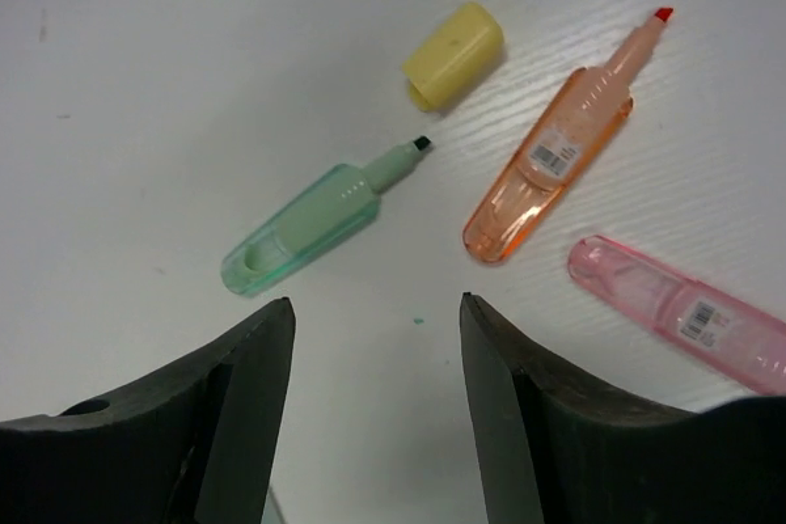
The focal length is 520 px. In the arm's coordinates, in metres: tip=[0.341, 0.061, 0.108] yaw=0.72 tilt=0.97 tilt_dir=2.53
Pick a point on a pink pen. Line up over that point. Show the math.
Pink pen: at (760, 350)
Spot straight below the gripper: (444, 295)
Offset right in the picture ≈ 0.117 m
Offset up in the picture ≈ -0.019 m
Picture right, in the arm's axes = (cos(yaw), sin(yaw)) = (cos(0.72), sin(0.72)) = (0.752, 0.659)
Picture up, in the arm's axes = (-sin(yaw), cos(yaw)) = (-0.659, 0.752)
Move = offset right × picture right + offset up × picture up = 0.117 × (0.752, 0.659) + (-0.019) × (-0.659, 0.752) = (0.101, 0.063) m
Target = tip + move = (0.341, 0.061) + (0.101, 0.063) = (0.442, 0.124) m
Length of the move = √(0.101² + 0.063²) = 0.119 m
Lined up before the move (within 0.02 m)? 0.119 ≥ 0.02, so no
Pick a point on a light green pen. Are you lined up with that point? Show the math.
Light green pen: at (341, 205)
Spot straight below the gripper: (444, 295)
Offset right in the picture ≈ -0.042 m
Offset up in the picture ≈ 0.040 m
Picture right, in the arm's axes = (cos(yaw), sin(yaw)) = (cos(0.72), sin(0.72)) = (0.752, 0.659)
Picture up, in the arm's axes = (-sin(yaw), cos(yaw)) = (-0.659, 0.752)
Move = offset right × picture right + offset up × picture up = -0.042 × (0.752, 0.659) + 0.040 × (-0.659, 0.752) = (-0.058, 0.002) m
Target = tip + move = (0.341, 0.061) + (-0.058, 0.002) = (0.283, 0.063) m
Length of the move = √((-0.058)² + 0.002²) = 0.058 m
Lined up (within 0.02 m)? 0.058 ≥ 0.02, so no
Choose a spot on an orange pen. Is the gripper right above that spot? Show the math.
Orange pen: at (588, 110)
Spot straight below the gripper: (444, 295)
Offset right in the picture ≈ 0.061 m
Offset up in the picture ≈ 0.071 m
Picture right, in the arm's axes = (cos(yaw), sin(yaw)) = (cos(0.72), sin(0.72)) = (0.752, 0.659)
Picture up, in the arm's axes = (-sin(yaw), cos(yaw)) = (-0.659, 0.752)
Move = offset right × picture right + offset up × picture up = 0.061 × (0.752, 0.659) + 0.071 × (-0.659, 0.752) = (-0.001, 0.094) m
Target = tip + move = (0.341, 0.061) + (-0.001, 0.094) = (0.340, 0.155) m
Length of the move = √((-0.001)² + 0.094²) = 0.094 m
Lined up (within 0.02 m)? 0.094 ≥ 0.02, so no
